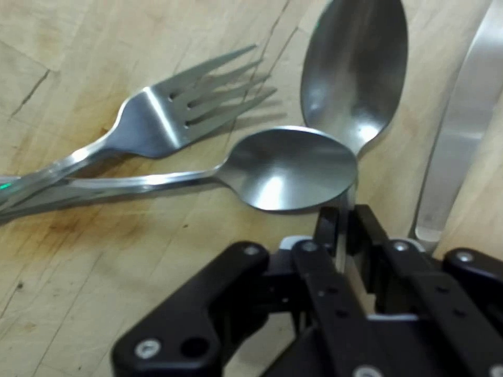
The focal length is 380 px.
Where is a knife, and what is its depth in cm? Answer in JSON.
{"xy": [471, 115], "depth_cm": 17.6}
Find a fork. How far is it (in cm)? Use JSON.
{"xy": [156, 126], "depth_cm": 15.0}
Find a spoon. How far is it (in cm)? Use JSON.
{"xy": [354, 67], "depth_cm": 16.0}
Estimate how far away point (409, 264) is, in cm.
11.7
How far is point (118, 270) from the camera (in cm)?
17.1
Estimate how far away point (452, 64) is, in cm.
17.0
